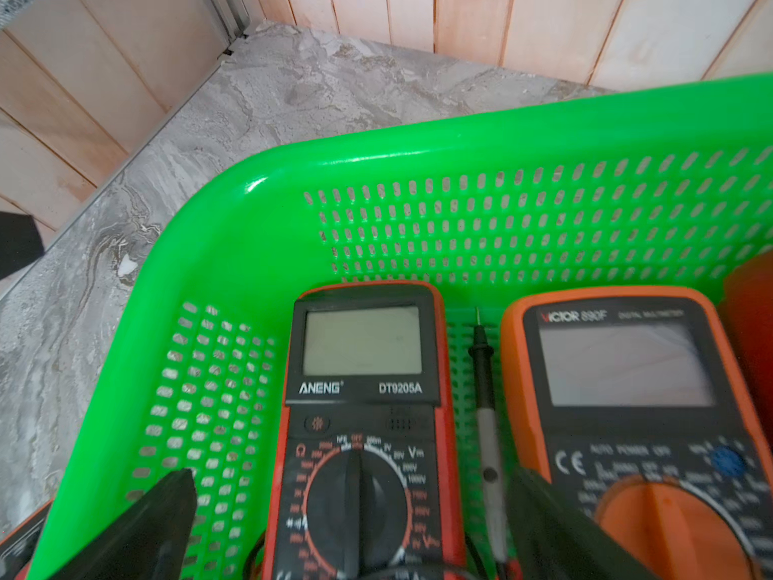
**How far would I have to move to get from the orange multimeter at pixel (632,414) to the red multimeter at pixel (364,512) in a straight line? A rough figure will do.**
around 11 centimeters

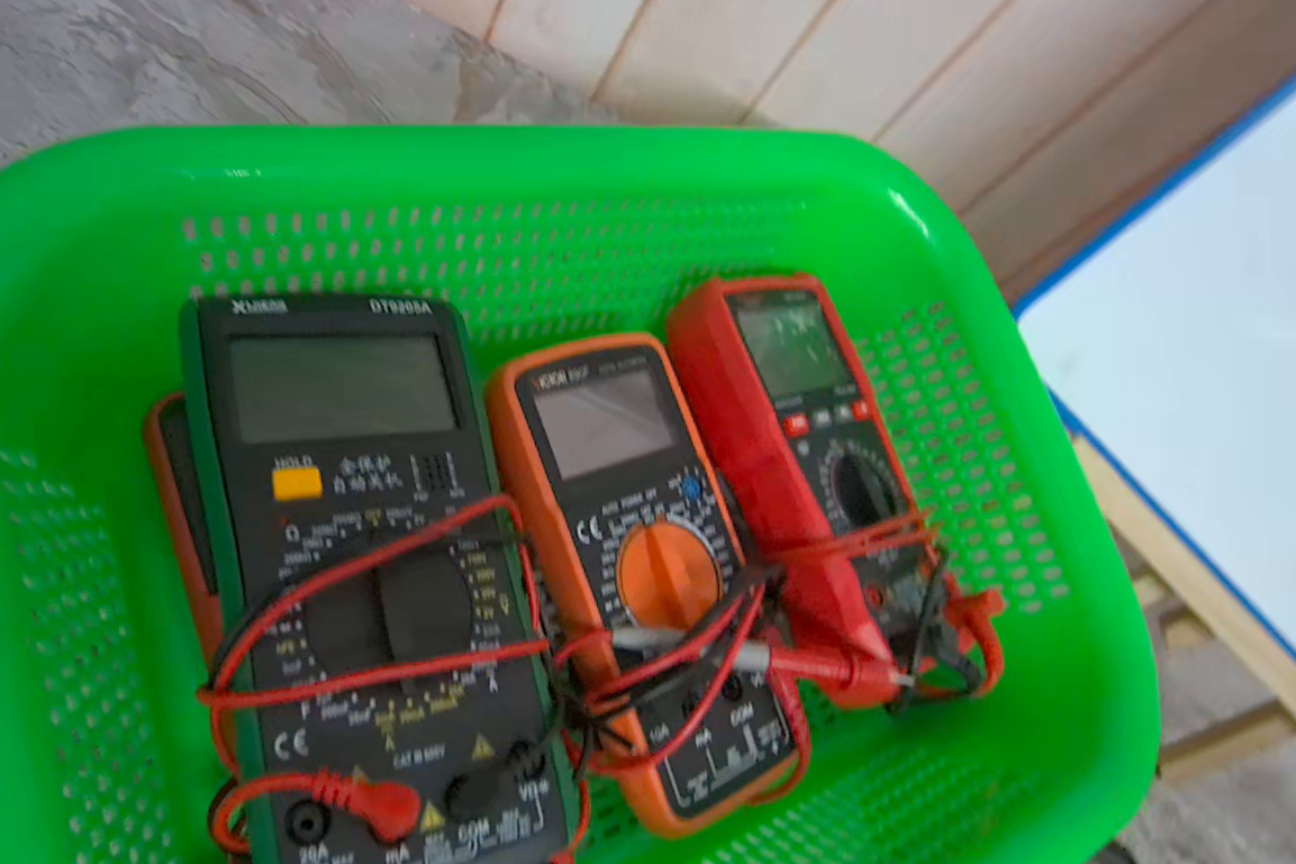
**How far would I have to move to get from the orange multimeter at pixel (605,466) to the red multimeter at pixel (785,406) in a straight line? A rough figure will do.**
around 8 centimeters

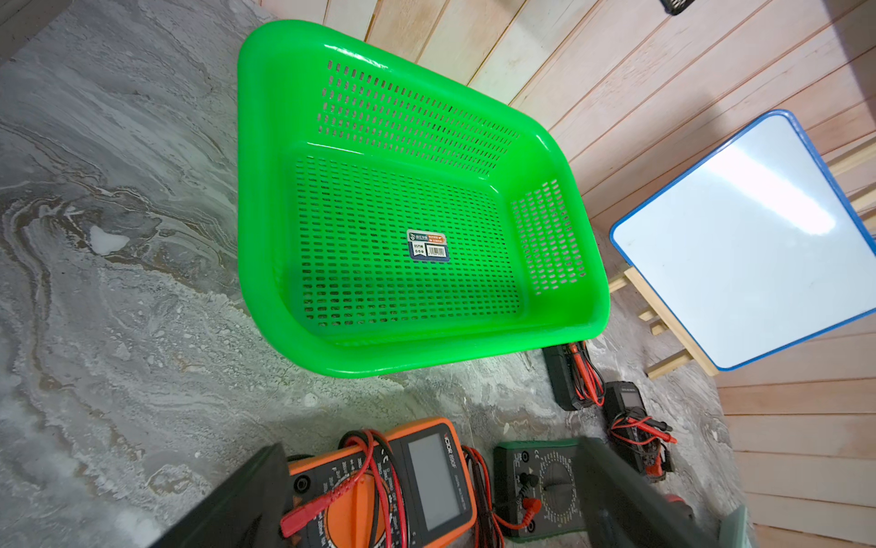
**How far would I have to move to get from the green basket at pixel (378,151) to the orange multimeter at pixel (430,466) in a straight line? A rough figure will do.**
around 30 centimeters

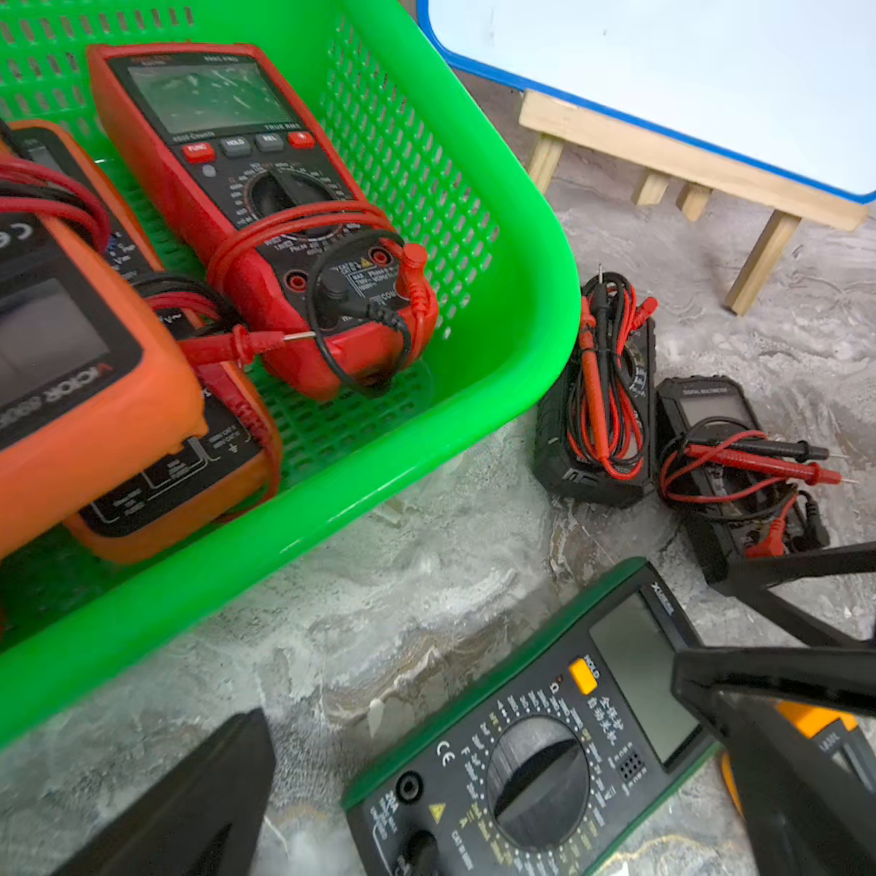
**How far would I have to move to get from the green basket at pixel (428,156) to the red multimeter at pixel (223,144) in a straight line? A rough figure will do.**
around 9 centimeters

